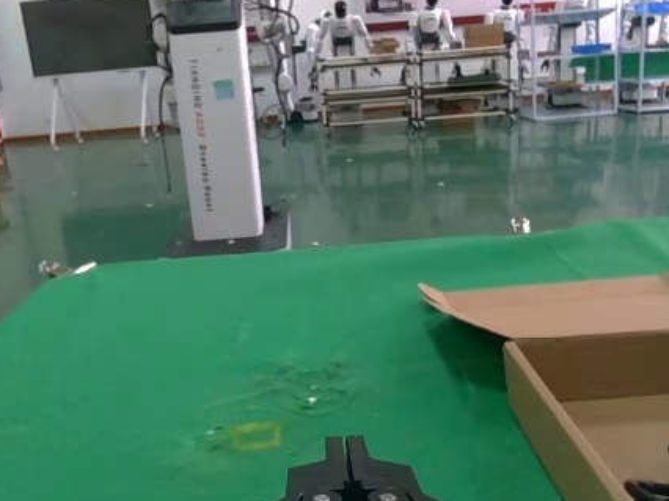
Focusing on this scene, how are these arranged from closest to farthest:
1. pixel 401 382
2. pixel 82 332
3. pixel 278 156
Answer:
pixel 401 382 < pixel 82 332 < pixel 278 156

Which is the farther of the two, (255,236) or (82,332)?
(255,236)

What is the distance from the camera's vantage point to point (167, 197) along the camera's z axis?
14.394 feet

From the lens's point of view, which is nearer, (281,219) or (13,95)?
(281,219)

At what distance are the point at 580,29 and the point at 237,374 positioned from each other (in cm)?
636.3

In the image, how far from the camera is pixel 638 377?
0.516 m

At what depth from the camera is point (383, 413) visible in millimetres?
526

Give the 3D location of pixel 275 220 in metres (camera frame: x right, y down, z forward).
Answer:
(-0.324, -0.164, 3.351)

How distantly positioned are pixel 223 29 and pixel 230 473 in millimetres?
2506

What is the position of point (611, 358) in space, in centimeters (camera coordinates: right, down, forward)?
(22.3, 8.7, 51.2)

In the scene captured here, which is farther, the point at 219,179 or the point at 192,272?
the point at 219,179

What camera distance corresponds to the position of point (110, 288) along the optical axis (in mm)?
809

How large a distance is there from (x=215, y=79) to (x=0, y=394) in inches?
90.87

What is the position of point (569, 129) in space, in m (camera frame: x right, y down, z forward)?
(1.991, -1.032, 5.304)

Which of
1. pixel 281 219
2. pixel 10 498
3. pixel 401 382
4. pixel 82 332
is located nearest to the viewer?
pixel 10 498

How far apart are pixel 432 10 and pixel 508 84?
1.050m

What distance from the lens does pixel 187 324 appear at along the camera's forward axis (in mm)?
704

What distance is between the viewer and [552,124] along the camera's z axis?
5475 millimetres

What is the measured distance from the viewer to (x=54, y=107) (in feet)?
21.180

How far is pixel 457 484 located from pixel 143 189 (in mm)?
4515

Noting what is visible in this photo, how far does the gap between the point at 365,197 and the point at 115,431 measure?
3.376 m

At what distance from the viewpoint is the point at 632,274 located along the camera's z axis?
0.778 meters

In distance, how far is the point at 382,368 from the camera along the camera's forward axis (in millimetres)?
596
